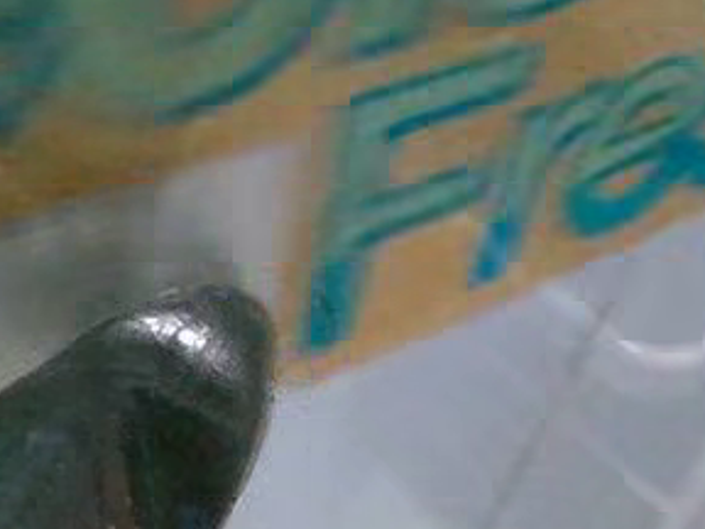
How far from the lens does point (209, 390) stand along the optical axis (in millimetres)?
86

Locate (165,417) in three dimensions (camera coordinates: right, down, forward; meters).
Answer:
(-0.015, 0.012, 0.081)

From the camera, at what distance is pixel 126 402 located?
78mm

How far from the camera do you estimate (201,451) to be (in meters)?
0.085

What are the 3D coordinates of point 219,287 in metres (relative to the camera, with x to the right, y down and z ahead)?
(-0.012, 0.002, 0.094)

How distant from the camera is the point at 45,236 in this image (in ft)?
0.314

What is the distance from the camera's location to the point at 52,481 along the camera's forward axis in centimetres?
6.7

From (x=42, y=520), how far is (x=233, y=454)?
0.99 inches

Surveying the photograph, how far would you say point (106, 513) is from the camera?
0.073 metres

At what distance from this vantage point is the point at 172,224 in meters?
0.082

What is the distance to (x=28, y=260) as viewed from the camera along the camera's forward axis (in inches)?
3.73

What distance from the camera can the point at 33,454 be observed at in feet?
0.224

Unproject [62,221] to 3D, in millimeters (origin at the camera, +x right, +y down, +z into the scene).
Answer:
(-27, -4, 97)
